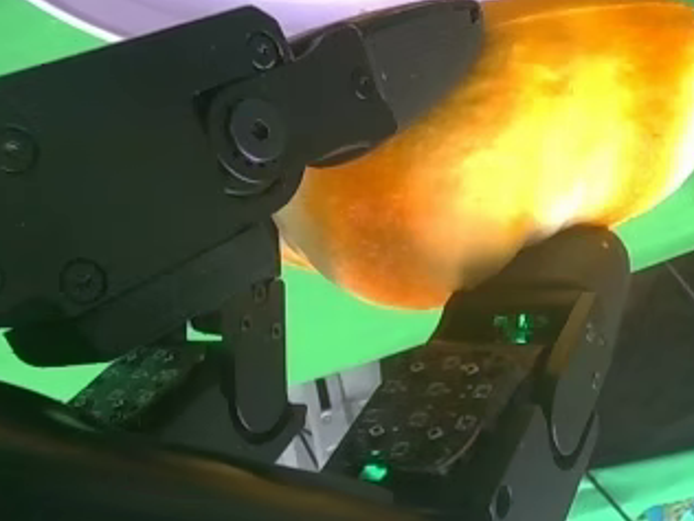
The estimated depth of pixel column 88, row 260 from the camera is eleven centimetres.
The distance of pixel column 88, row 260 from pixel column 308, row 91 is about four centimetres.
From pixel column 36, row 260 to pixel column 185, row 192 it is two centimetres.
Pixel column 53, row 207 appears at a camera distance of ten centimetres.
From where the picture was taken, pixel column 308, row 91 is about twelve centimetres away.
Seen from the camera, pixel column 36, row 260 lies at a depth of ten centimetres.
